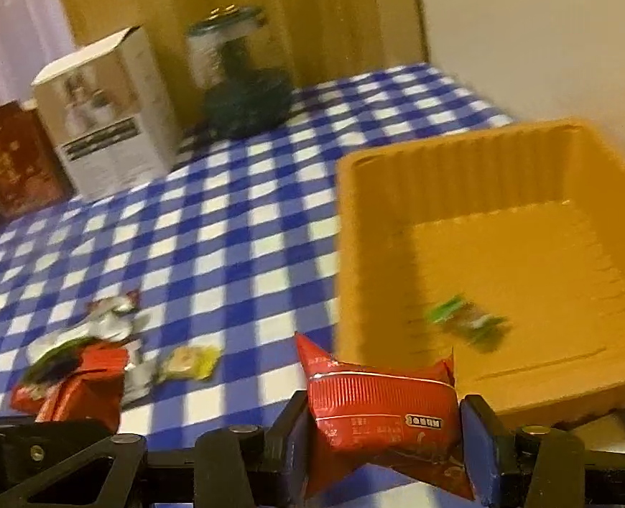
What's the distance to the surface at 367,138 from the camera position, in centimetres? Somewhere near 60.9 cm.
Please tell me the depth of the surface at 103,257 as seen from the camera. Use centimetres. Maybe 55.4 cm.
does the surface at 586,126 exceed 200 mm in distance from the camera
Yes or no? yes
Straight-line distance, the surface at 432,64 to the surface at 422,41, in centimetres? Approximately 4.1 cm.
